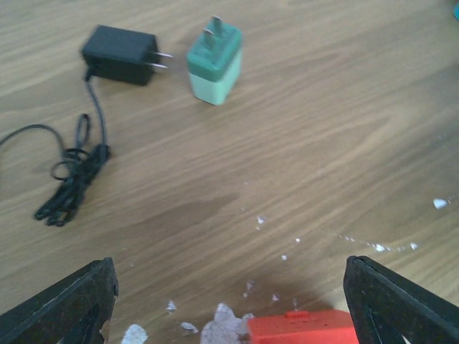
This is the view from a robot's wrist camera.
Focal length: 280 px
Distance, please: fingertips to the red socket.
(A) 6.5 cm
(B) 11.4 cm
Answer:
A
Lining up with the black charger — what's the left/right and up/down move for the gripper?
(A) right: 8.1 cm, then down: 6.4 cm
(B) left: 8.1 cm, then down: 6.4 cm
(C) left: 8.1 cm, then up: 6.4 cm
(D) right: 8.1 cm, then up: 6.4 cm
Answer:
C
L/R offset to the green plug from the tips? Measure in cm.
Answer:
left: 0.9 cm
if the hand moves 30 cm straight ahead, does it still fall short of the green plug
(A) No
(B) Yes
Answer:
A
